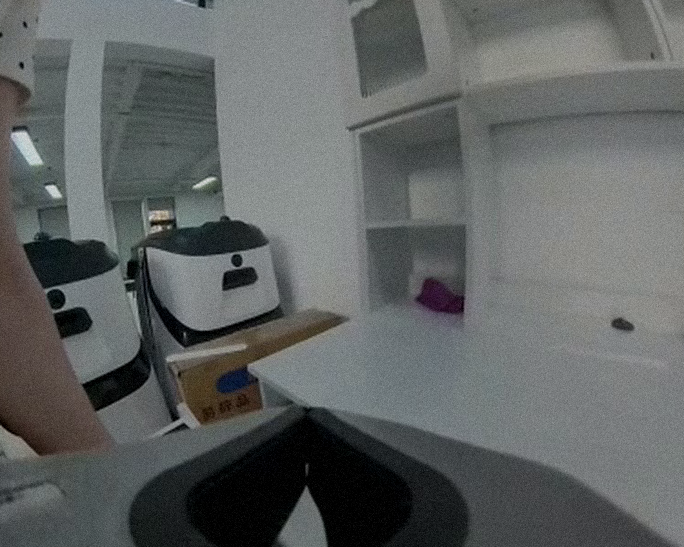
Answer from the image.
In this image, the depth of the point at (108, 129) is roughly 2.270 m.
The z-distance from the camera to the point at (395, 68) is 0.529 m.
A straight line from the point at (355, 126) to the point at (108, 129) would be 3.385 m long.
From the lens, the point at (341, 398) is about 0.401 m away.
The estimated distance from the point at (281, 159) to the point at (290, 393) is 1.124 m.
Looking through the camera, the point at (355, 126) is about 0.637 m away.
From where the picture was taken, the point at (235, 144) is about 1.509 m away.
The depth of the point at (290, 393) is 0.417 m.
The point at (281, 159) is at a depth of 1.234 m.
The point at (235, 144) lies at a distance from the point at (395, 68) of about 1.291 m.
